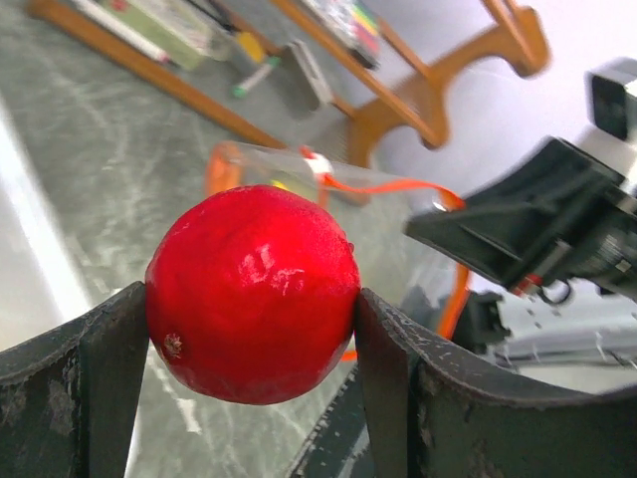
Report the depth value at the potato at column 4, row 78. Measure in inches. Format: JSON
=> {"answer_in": null}
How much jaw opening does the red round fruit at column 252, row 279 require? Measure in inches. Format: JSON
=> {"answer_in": 2.5}
